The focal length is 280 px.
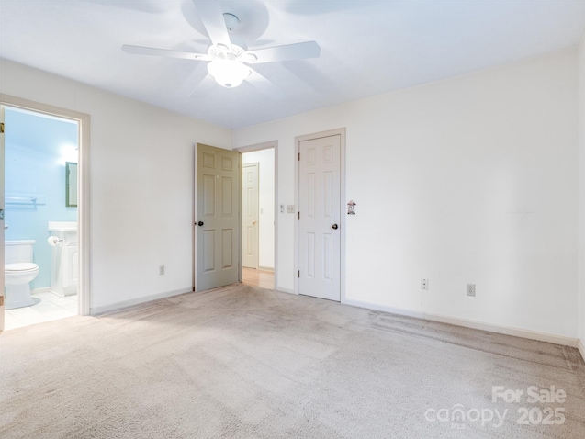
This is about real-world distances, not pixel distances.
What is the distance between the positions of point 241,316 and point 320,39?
270 cm

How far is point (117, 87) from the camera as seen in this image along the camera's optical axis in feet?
9.92

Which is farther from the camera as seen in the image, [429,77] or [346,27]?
[429,77]

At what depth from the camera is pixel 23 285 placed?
339 centimetres

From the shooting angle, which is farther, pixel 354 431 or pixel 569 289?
pixel 569 289

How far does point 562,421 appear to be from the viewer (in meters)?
1.48

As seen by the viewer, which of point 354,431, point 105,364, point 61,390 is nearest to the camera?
point 354,431

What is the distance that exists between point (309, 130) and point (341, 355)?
2.76m

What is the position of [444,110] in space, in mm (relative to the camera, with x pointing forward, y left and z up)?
(2855, -1548, 1104)

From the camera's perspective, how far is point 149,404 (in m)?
1.60

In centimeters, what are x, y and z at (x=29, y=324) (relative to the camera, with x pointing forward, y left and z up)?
(279, 260, -104)

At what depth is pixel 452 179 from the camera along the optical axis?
2.82 m

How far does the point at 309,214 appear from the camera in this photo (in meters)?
3.80

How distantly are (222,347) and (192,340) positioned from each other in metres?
0.32

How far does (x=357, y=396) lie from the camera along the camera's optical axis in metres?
1.68

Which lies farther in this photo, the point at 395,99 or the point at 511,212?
the point at 395,99

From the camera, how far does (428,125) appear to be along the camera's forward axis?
2.95 m

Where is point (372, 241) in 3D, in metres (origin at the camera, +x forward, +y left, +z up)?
(3.29, -0.93, -0.25)

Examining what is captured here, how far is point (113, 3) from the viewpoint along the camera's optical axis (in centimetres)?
179

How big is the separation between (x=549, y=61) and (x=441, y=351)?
2.60 meters

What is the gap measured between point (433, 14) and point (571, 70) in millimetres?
1431

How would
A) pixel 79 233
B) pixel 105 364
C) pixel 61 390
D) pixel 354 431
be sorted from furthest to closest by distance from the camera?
pixel 79 233
pixel 105 364
pixel 61 390
pixel 354 431

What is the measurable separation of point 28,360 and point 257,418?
1.87 metres
